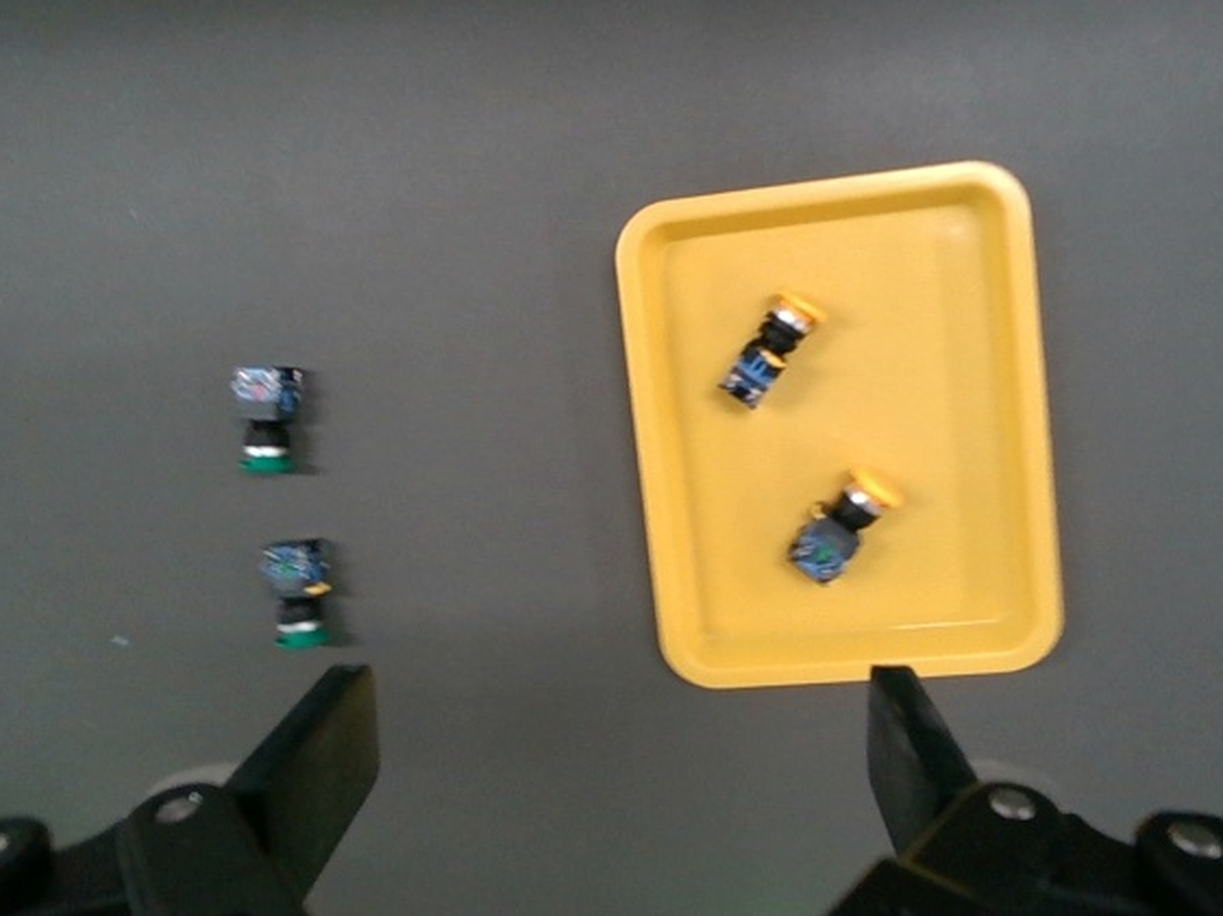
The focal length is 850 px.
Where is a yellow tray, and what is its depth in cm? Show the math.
Location: (919, 386)
Edge pixels: (818, 180), (863, 677)
Size in pixels = √((863 − 818)² + (677 − 180)²) = 499 px
True size ≈ 33.3 cm
Depth = focal length × true size / size in pixels = 850 × 33.3 / 499 = 56.7 cm
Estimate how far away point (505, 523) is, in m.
0.620
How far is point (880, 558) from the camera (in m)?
0.586
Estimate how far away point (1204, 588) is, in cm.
55.8
